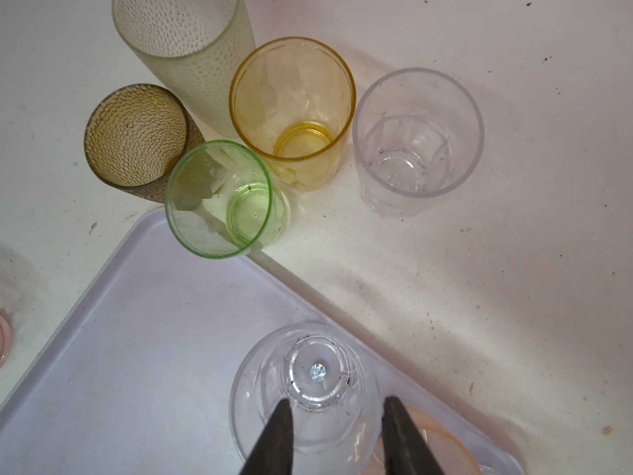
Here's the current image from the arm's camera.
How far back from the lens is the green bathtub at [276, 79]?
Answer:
not in this picture
How far into the scene is the tray at [127, 369], counting from the camera?
Answer:
~26.8 centimeters
